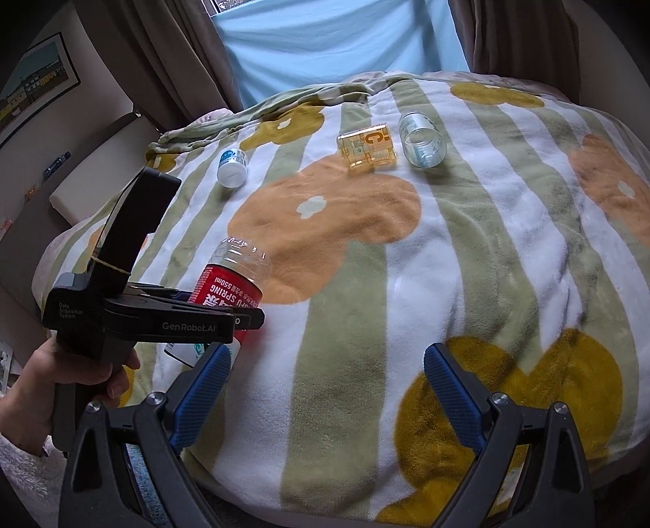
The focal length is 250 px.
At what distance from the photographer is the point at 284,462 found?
0.157 metres

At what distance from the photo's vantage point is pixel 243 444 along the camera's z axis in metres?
0.174

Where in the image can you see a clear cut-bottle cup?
(423,140)

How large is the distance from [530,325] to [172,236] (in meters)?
0.571

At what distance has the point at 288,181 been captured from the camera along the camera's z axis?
414 millimetres

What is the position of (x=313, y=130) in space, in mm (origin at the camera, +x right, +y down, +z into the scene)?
(-26, -338, 505)

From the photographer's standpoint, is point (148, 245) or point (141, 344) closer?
point (141, 344)

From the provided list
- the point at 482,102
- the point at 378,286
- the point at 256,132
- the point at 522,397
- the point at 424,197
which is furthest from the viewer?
the point at 256,132

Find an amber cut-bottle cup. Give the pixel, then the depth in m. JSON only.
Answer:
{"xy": [367, 148], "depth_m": 0.330}

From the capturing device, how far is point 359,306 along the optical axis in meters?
0.218

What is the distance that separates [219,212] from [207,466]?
1.371 feet

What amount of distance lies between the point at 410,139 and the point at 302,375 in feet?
1.044

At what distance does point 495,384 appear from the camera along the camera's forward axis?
0.461 ft

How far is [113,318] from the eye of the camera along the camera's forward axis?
0.339ft

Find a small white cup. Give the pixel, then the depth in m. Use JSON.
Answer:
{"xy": [232, 163], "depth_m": 0.442}

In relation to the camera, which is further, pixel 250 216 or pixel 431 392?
pixel 250 216

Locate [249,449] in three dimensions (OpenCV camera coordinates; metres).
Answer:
(-0.066, 0.149, 0.170)

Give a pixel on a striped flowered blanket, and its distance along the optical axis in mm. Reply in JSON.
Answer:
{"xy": [447, 264], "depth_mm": 208}

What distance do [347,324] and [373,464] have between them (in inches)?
4.66

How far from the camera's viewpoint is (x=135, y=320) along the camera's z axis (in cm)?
11.4

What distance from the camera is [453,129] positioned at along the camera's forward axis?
1.137 feet
